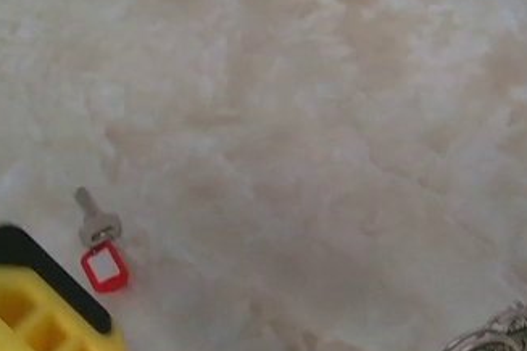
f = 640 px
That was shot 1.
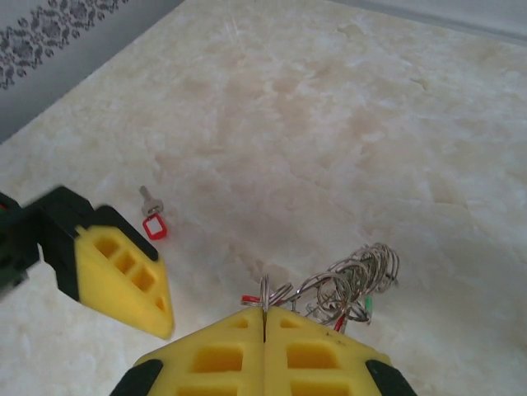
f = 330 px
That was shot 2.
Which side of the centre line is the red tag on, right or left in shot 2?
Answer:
Left.
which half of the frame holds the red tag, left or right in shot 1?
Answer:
Left.
